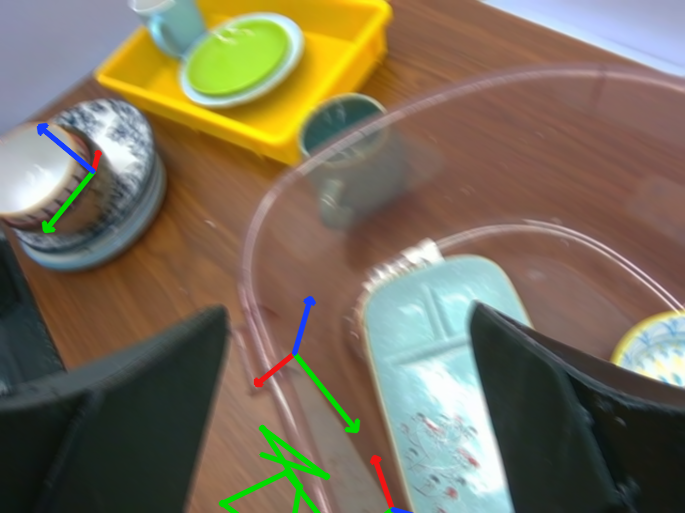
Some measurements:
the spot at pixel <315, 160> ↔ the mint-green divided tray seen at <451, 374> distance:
20.9 centimeters.
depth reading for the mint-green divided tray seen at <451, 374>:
35.7 centimeters.
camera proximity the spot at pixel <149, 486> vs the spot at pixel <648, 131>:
The spot at pixel <149, 486>.
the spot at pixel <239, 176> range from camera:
53.2 centimeters.
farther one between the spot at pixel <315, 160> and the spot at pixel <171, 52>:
The spot at pixel <171, 52>.
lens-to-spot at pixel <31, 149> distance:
45.8 centimeters.
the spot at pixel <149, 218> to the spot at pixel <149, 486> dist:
48.0 centimeters.
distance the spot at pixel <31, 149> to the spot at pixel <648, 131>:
58.6 centimeters.
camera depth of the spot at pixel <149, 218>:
51.4 centimeters.
